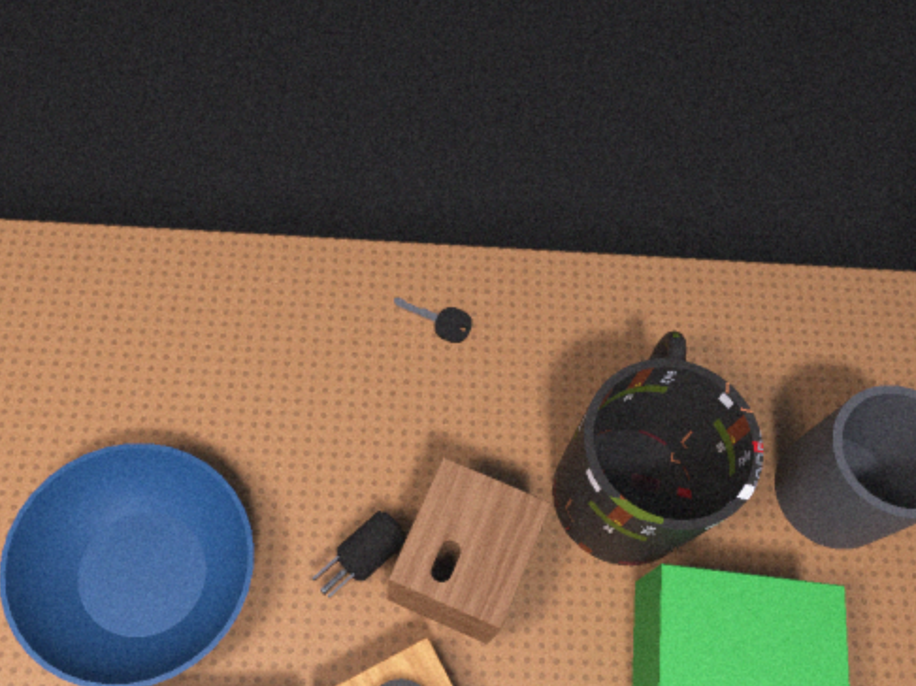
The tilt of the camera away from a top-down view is 26 deg.
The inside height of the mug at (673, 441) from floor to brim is 3.5 inches.
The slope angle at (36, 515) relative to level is 61 deg.
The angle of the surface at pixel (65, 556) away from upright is 50 deg.
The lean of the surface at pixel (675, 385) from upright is 1 deg.
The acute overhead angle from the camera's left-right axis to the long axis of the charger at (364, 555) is 44 deg.
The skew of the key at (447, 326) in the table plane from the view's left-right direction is 23 deg.
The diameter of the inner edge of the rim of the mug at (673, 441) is 3.1 inches.
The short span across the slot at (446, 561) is 0.4 inches.
